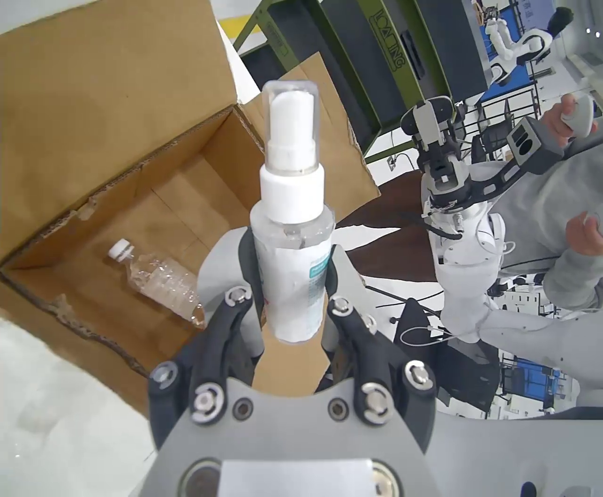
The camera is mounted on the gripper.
**Question:** Give an estimate of the distance between the surface at <352, 87> and the surface at <306, 72>. Give it in centimeters.
**Answer:** Looks like 96.7 centimetres.

**Question:** Find the distance between the surface at <300, 473> and the surface at <93, 168>. Give it in centimeters.
**Answer:** Estimated: 26.1 centimetres.

**Question:** The surface at <300, 473> vs the surface at <99, 117>, which is nearer the lens?
**Answer:** The nearer one is the surface at <300, 473>.

**Question:** What distance separates the surface at <387, 45> from the camera, in centimeters?
**Answer:** Roughly 60.9 centimetres.

**Question:** Tell me which of the surface at <413, 275> and the surface at <352, 87> sits nearer to the lens.
**Answer:** The nearer one is the surface at <413, 275>.

**Question:** Find the depth of the surface at <306, 72>. Give it in centimeters.
**Answer:** That's 28.8 centimetres.

**Question:** what depth is the surface at <93, 168> at
Give it in centimeters.
**Answer:** Around 19.0 centimetres.

